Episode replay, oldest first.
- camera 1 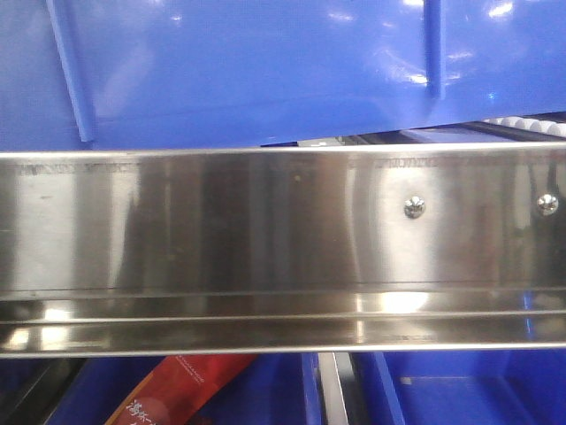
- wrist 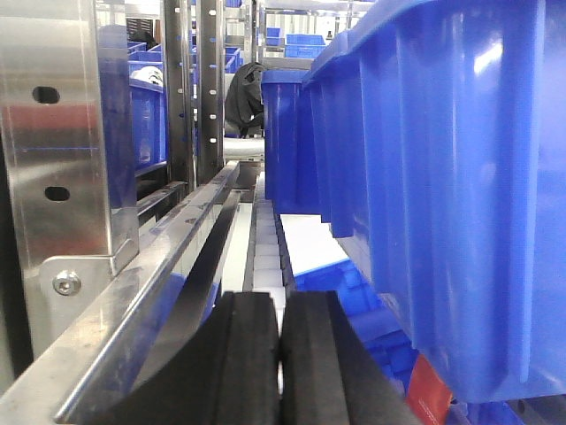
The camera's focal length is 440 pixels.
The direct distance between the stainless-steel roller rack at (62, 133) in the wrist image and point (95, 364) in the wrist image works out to 4.5 inches.
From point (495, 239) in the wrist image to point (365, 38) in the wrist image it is 4.7 inches.
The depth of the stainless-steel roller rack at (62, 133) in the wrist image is 8.8 inches.
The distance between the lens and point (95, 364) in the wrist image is 7.9 inches.
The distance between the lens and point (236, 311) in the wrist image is 3.8 inches.
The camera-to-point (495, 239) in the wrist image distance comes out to 6.5 inches.
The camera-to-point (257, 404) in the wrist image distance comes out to 2.7 inches.
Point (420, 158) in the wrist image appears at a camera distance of 7.3 inches.
